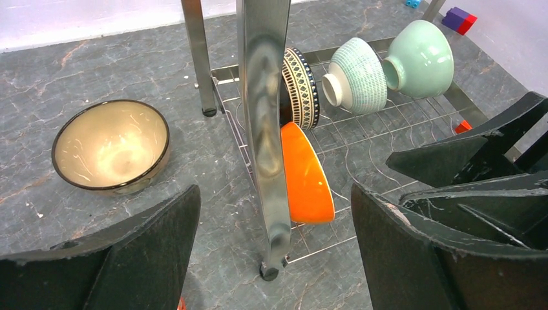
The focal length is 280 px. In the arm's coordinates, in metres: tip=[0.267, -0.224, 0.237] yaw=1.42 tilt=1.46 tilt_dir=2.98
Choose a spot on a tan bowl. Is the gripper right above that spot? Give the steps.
Tan bowl: pixel (111, 143)
Spot straight below the gripper: (266, 230)
Error right in the image ≈ -0.204 m
Error up in the image ≈ 0.155 m
Image right, in the arm's axes = (cos(yaw), sin(yaw)) = (cos(1.42), sin(1.42)) = (0.150, 0.989)
Image up, in the arm's axes = (-sin(yaw), cos(yaw)) = (-0.989, 0.150)
Move = error right × image right + error up × image up = -0.204 × (0.150, 0.989) + 0.155 × (-0.989, 0.150) = (-0.184, -0.179) m
New position = tip + move = (0.267, -0.224) + (-0.184, -0.179) = (0.083, -0.403) m
Distance to move = √((-0.184)² + (-0.179)²) = 0.257 m
Lined up (within 0.02 m)? 0.257 ≥ 0.02, so no
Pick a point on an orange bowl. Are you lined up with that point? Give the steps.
Orange bowl: pixel (309, 192)
Spot straight below the gripper: (266, 230)
Error right in the image ≈ 0.040 m
Error up in the image ≈ 0.048 m
Image right, in the arm's axes = (cos(yaw), sin(yaw)) = (cos(1.42), sin(1.42)) = (0.150, 0.989)
Image up, in the arm's axes = (-sin(yaw), cos(yaw)) = (-0.989, 0.150)
Move = error right × image right + error up × image up = 0.040 × (0.150, 0.989) + 0.048 × (-0.989, 0.150) = (-0.041, 0.047) m
New position = tip + move = (0.267, -0.224) + (-0.041, 0.047) = (0.226, -0.177) m
Distance to move = √((-0.041)² + 0.047²) = 0.062 m
Lined up (within 0.02 m)? 0.062 ≥ 0.02, so no
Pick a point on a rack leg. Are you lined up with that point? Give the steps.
Rack leg: pixel (263, 14)
Spot straight below the gripper: (266, 230)
Error right in the image ≈ -0.011 m
Error up in the image ≈ 0.042 m
Image right, in the arm's axes = (cos(yaw), sin(yaw)) = (cos(1.42), sin(1.42)) = (0.150, 0.989)
Image up, in the arm's axes = (-sin(yaw), cos(yaw)) = (-0.989, 0.150)
Move = error right × image right + error up × image up = -0.011 × (0.150, 0.989) + 0.042 × (-0.989, 0.150) = (-0.043, -0.005) m
New position = tip + move = (0.267, -0.224) + (-0.043, -0.005) = (0.224, -0.229) m
Distance to move = √((-0.043)² + (-0.005)²) = 0.043 m
Lined up (within 0.02 m)? 0.043 ≥ 0.02, so no
